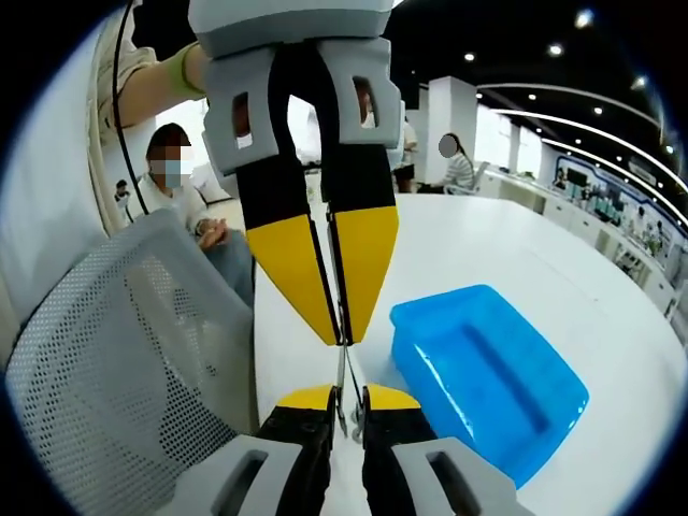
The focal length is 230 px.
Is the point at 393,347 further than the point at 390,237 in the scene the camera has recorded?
Yes

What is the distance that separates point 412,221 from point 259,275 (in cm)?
36.3

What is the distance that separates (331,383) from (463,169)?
92.74 inches

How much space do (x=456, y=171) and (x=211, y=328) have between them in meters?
2.396

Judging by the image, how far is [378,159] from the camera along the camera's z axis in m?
0.066

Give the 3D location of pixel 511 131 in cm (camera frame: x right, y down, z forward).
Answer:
(394.5, -347.3, 351.8)

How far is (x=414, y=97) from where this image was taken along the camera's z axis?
1287 millimetres

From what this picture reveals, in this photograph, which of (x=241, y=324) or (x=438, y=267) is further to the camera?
(x=438, y=267)

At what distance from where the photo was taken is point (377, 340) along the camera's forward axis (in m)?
0.220

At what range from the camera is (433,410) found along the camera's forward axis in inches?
5.29

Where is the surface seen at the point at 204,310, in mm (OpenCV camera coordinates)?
(-135, 32, 183)

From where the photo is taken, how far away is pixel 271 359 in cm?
19.5

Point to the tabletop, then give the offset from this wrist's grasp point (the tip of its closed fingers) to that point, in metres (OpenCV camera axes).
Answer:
(505, 253), offset (0.333, -0.110, 0.268)

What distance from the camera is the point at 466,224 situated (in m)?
0.520

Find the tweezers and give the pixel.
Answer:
(342, 377)

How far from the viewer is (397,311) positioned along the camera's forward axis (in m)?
0.180

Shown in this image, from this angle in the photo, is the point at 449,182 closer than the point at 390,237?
No

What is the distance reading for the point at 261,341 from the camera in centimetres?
21.3

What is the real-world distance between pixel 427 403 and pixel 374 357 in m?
0.071
